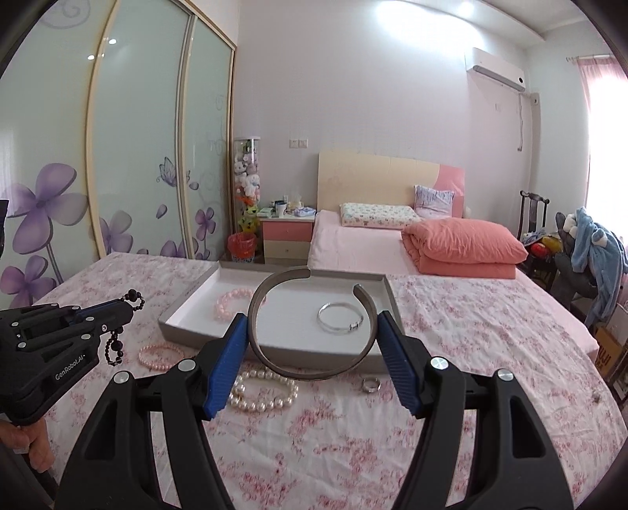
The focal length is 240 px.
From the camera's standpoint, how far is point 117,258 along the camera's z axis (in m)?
0.53

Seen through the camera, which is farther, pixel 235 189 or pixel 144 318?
pixel 235 189

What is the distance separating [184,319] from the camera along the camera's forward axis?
330 mm

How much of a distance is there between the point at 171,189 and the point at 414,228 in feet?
5.14

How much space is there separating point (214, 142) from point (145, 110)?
0.90 m

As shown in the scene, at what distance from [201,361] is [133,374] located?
0.26 meters

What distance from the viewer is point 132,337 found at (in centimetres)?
27.3

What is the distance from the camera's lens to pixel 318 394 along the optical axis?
0.23 m

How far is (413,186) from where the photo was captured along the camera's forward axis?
2094 mm

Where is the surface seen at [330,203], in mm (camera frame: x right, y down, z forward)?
(157, -476, 2209)

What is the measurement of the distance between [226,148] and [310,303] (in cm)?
219.5

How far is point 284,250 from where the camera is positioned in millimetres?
2129

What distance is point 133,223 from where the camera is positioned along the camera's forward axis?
3.425 ft

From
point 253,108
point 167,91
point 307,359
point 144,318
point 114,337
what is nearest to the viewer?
point 114,337

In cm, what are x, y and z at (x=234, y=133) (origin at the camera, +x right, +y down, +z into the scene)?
(-78.6, -120.3, 209.3)

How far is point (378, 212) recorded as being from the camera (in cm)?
192.7

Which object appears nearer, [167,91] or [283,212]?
[167,91]
